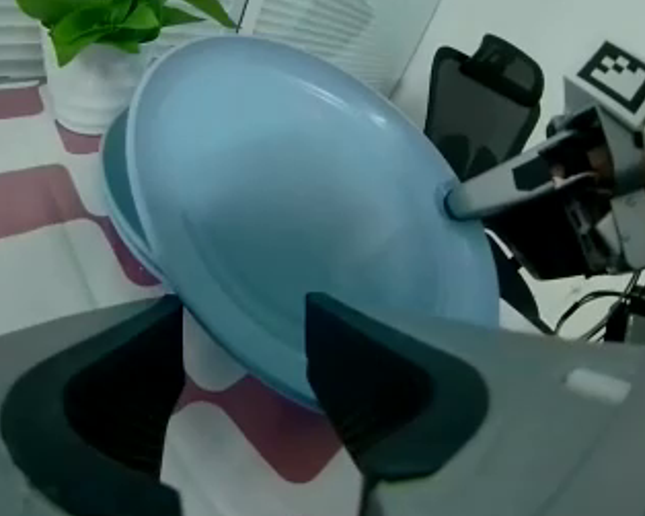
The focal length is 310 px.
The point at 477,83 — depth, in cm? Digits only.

98.1

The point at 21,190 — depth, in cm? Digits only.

15.4

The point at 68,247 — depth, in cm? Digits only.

15.9

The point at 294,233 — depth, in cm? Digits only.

15.7

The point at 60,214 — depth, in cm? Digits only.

16.5

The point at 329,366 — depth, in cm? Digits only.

9.9

